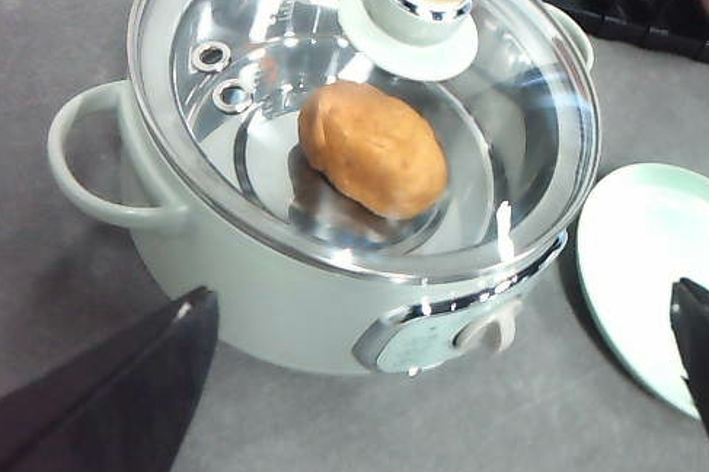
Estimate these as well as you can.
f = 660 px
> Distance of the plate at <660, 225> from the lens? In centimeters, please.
About 54 cm.
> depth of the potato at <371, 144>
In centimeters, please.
About 36 cm.
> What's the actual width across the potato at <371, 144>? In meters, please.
About 0.06 m.
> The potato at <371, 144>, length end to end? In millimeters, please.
About 91 mm.
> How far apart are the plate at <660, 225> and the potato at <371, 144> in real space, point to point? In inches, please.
About 11 in.
